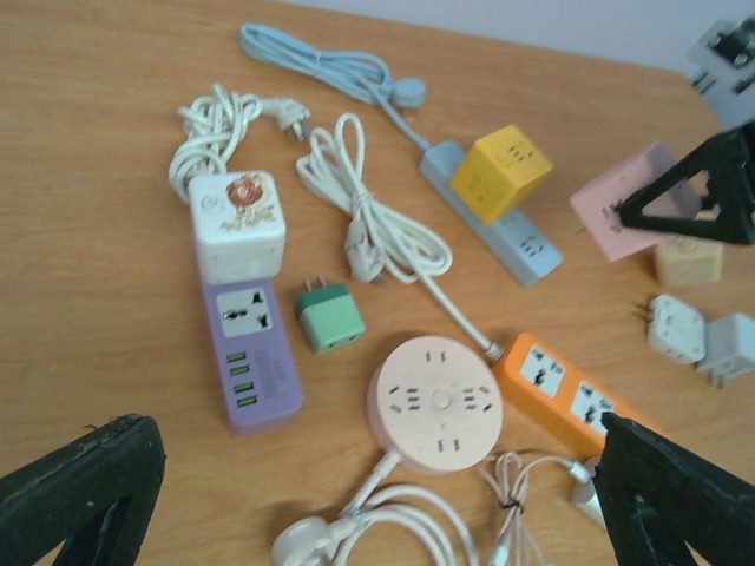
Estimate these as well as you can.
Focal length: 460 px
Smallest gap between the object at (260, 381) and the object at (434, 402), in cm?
4.8 cm.
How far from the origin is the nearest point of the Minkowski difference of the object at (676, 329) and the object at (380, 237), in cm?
18.1 cm.
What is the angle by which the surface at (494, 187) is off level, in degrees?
88 deg.
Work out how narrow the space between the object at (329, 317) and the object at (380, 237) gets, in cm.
1.9 cm.
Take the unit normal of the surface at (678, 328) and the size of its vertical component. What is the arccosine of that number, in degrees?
3 deg.
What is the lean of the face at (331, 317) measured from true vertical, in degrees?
88 deg.
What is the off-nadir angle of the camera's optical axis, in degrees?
34 deg.
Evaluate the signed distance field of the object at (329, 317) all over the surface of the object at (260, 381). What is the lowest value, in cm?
1.7 cm.
